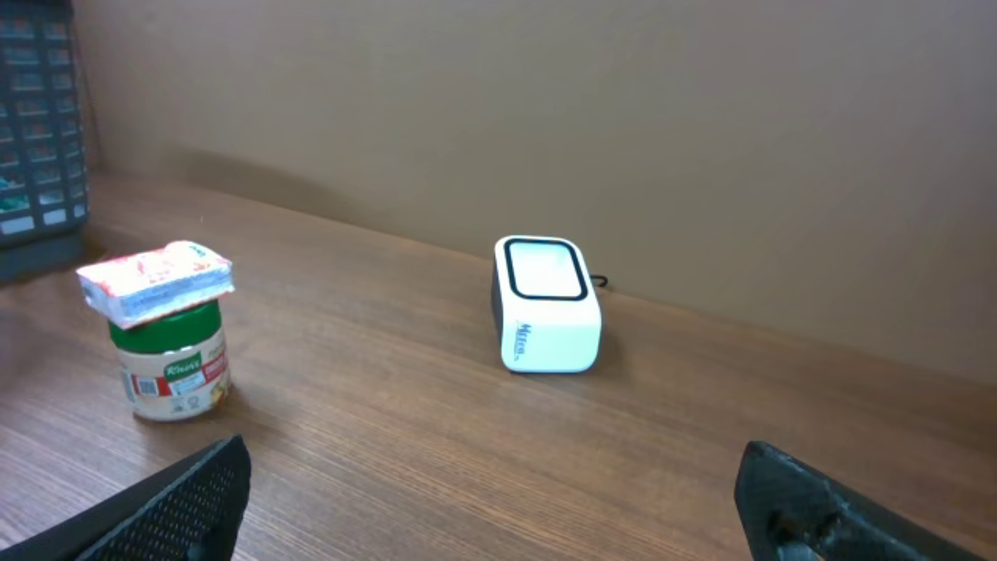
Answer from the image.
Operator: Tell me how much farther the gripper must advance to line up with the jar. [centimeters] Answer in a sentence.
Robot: Measured along the approach axis, the fingertips are short of the jar by 20.8cm.
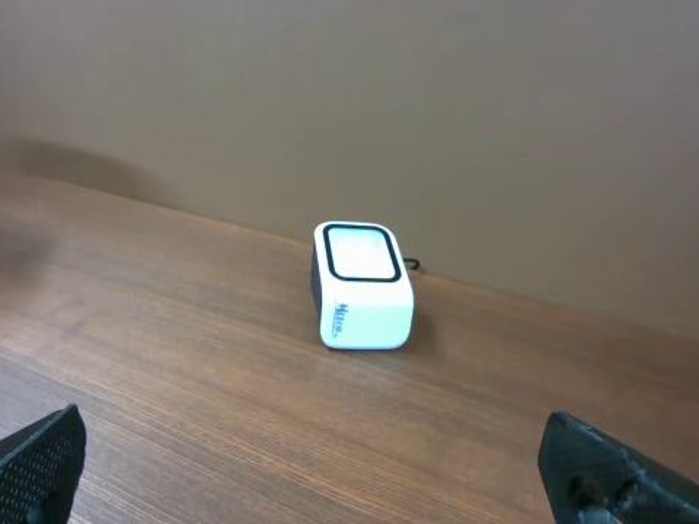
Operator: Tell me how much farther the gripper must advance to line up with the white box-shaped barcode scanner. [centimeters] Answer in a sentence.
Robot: Measured along the approach axis, the fingertips are short of the white box-shaped barcode scanner by 32.7cm.
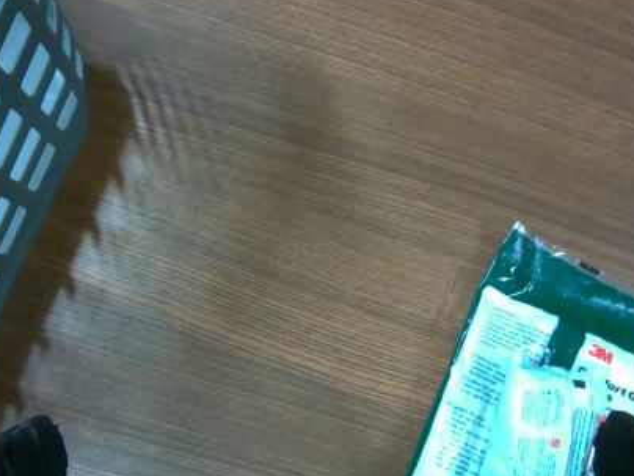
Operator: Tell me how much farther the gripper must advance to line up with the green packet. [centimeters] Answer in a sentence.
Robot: Measured along the approach axis, the fingertips are short of the green packet by 20.7cm.
